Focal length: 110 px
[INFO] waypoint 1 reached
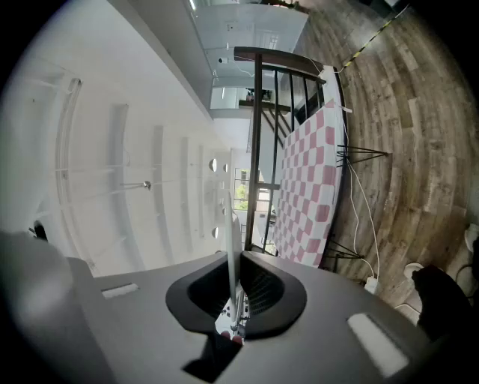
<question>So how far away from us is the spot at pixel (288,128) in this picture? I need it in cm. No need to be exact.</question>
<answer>233 cm.</answer>
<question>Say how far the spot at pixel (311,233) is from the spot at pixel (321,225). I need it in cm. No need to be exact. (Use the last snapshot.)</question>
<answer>6 cm.</answer>
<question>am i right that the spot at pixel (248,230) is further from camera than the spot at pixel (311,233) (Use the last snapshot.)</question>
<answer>Yes.</answer>
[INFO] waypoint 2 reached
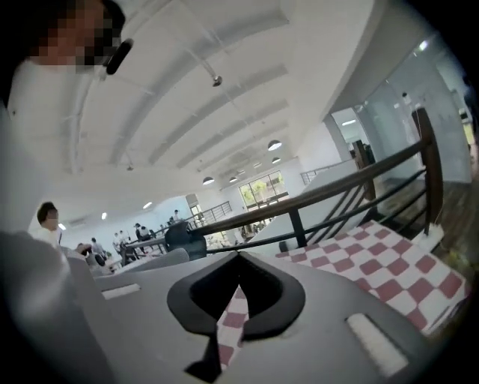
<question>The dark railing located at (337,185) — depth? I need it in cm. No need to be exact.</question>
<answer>55 cm.</answer>
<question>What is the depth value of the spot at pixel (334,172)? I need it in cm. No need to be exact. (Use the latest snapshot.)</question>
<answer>170 cm.</answer>
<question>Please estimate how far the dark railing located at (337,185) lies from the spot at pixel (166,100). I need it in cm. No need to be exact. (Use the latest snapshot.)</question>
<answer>322 cm.</answer>
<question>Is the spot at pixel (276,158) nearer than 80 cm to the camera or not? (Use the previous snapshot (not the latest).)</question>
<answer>No.</answer>
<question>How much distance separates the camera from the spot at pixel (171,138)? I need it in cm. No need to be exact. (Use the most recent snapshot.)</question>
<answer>309 cm.</answer>
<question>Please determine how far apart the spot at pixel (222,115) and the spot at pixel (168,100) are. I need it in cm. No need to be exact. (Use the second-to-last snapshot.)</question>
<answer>184 cm.</answer>
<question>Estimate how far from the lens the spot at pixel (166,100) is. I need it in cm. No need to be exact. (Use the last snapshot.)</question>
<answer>181 cm.</answer>
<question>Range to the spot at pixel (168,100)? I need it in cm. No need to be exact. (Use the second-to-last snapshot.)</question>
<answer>169 cm.</answer>
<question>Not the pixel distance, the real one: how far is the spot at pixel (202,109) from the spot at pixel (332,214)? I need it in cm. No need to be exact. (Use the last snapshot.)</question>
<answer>389 cm.</answer>
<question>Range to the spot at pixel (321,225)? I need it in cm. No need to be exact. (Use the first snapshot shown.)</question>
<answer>48 cm.</answer>
